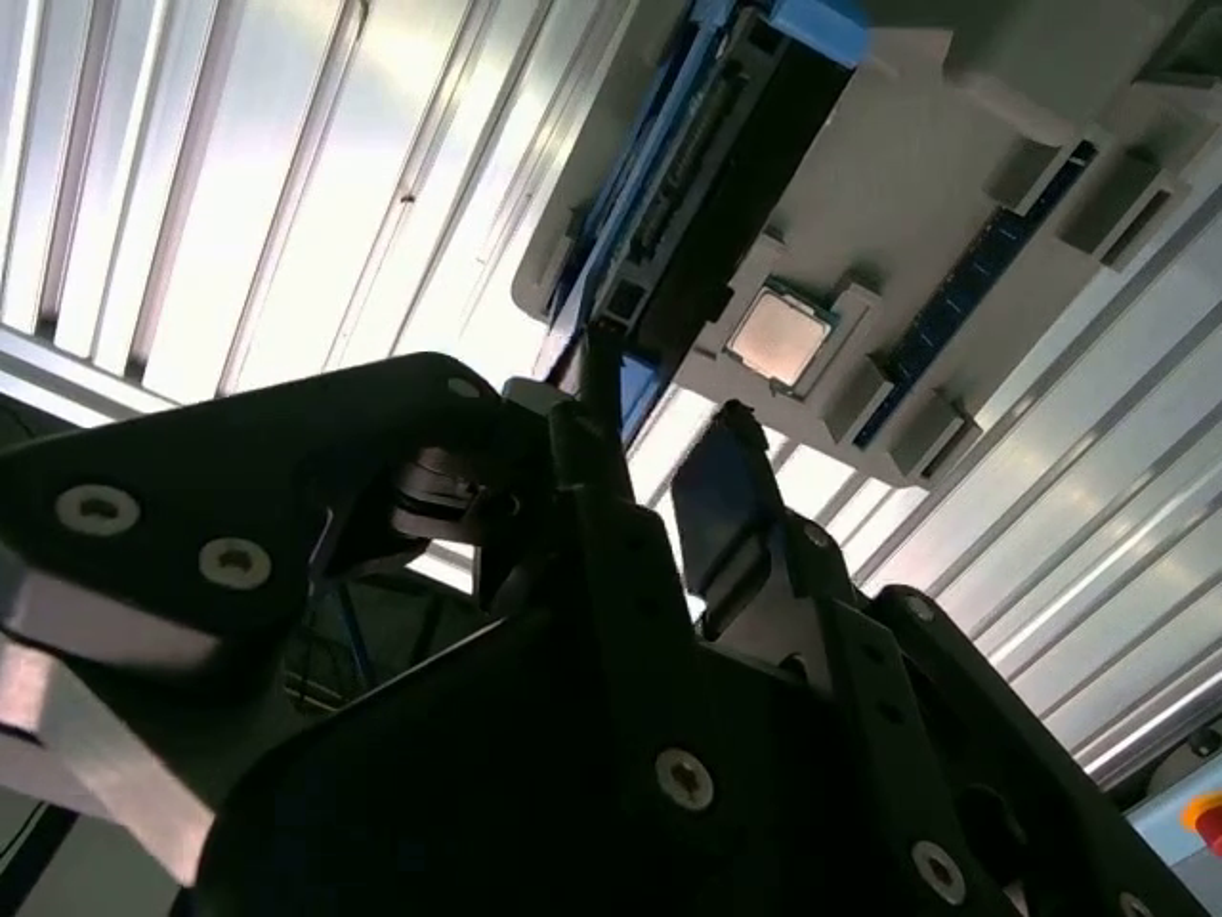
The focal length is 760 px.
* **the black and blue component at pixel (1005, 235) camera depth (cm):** 28.0
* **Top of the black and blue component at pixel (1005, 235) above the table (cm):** 2.9
